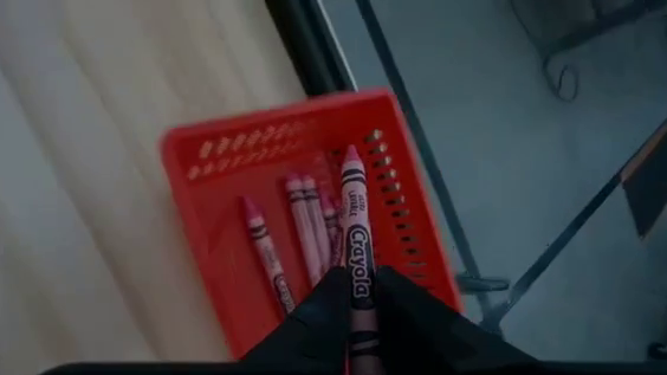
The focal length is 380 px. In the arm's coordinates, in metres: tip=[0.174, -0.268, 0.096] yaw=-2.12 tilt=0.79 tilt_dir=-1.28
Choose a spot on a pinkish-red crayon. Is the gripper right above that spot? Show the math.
Pinkish-red crayon: at (354, 231)
Spot straight below the gripper: (230, 284)
Offset right in the image ≈ -0.003 m
Offset up in the image ≈ 0.013 m
Image right, in the arm's axes = (cos(yaw), sin(yaw)) = (cos(-2.12), sin(-2.12)) = (-0.522, -0.853)
Image up, in the arm's axes = (-sin(yaw), cos(yaw)) = (0.853, -0.522)
Move = offset right · image right + offset up · image up = -0.003 · (-0.522, -0.853) + 0.013 · (0.853, -0.522) = (0.013, -0.004) m
Target = tip + move = (0.174, -0.268) + (0.013, -0.004) = (0.187, -0.272) m
Distance to move = √(0.013² + (-0.004)²) = 0.014 m
Lined up (within 0.02 m)? 0.014 < 0.02, so yes
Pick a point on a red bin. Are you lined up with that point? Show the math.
Red bin: at (206, 202)
Spot straight below the gripper: (230, 284)
Offset right in the image ≈ -0.015 m
Offset up in the image ≈ 0.040 m
Image right, in the arm's axes = (cos(yaw), sin(yaw)) = (cos(-2.12), sin(-2.12)) = (-0.522, -0.853)
Image up, in the arm's axes = (-sin(yaw), cos(yaw)) = (0.853, -0.522)
Move = offset right · image right + offset up · image up = -0.015 · (-0.522, -0.853) + 0.040 · (0.853, -0.522) = (0.042, -0.008) m
Target = tip + move = (0.174, -0.268) + (0.042, -0.008) = (0.216, -0.276) m
Distance to move = √(0.042² + (-0.008)²) = 0.043 m
Lined up (within 0.02 m)? 0.043 ≥ 0.02, so no
